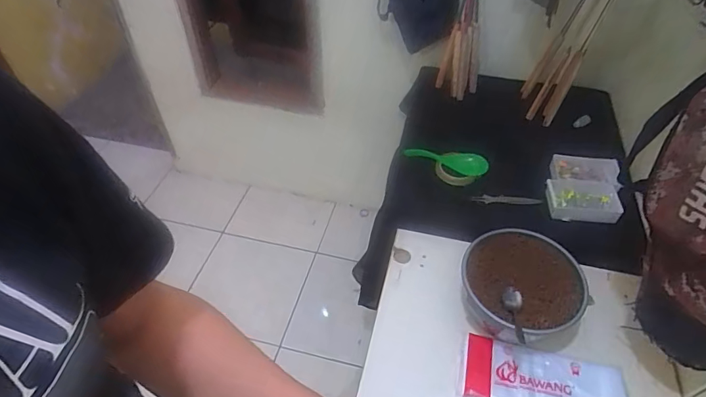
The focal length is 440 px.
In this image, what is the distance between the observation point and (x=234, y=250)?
1782mm

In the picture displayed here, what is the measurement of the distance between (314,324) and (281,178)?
65.3 centimetres

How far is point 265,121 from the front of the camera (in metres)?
1.808

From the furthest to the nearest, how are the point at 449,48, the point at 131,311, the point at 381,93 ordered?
the point at 381,93, the point at 449,48, the point at 131,311

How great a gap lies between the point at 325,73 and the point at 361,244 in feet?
2.210

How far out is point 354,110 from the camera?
5.384 feet

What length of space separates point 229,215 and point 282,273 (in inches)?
13.70

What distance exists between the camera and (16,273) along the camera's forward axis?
0.654 feet

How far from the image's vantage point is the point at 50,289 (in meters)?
0.213

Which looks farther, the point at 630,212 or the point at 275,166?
the point at 275,166

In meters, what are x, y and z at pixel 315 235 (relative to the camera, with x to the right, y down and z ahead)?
(-0.153, 0.153, 1.820)

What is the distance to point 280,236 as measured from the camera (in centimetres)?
181.3

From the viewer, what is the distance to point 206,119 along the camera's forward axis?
1.828 metres

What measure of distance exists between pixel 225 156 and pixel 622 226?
4.956 feet

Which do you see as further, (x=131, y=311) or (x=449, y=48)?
(x=449, y=48)

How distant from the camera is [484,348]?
74.4cm

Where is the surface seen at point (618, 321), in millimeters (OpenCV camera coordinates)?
(474, 219, 785)

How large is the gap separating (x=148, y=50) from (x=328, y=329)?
1.203 metres

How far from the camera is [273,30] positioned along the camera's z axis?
1.673 metres

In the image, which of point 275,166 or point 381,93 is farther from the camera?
point 275,166

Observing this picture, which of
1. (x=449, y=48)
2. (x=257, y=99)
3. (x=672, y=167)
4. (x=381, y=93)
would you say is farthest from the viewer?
(x=257, y=99)

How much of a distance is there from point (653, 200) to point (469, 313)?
1.098 ft

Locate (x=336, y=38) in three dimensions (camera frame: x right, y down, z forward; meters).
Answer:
(-0.057, -0.540, 1.491)
